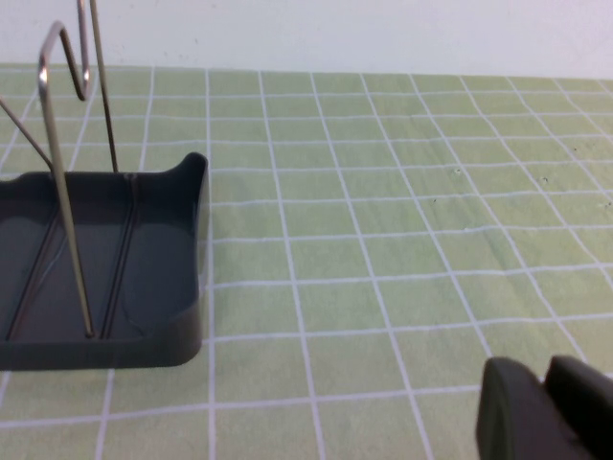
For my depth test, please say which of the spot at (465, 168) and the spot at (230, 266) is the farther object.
the spot at (465, 168)

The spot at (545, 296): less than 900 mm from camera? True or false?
true

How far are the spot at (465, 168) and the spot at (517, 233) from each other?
88 mm

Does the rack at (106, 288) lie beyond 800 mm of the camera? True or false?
false

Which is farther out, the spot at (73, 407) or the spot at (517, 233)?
the spot at (517, 233)

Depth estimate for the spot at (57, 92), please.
537 mm

